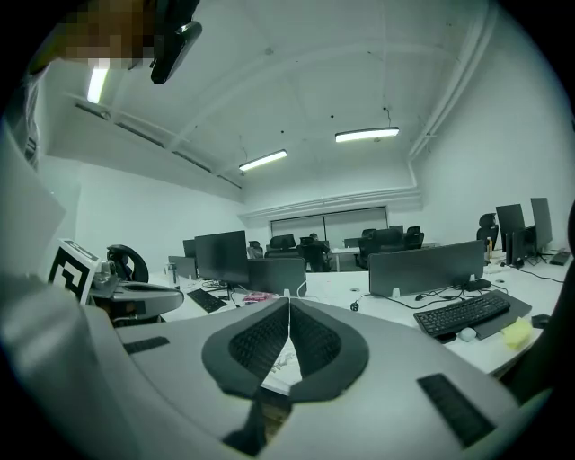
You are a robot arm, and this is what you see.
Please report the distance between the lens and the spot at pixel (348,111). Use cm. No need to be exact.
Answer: 202 centimetres.
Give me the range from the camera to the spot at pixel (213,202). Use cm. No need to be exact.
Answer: 344 centimetres.
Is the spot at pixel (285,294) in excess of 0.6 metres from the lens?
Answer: Yep.
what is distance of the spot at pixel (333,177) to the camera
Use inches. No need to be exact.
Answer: 138 inches.
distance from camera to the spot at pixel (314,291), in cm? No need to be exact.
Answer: 90 centimetres.
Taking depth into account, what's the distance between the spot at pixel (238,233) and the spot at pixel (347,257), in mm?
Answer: 3226 millimetres.
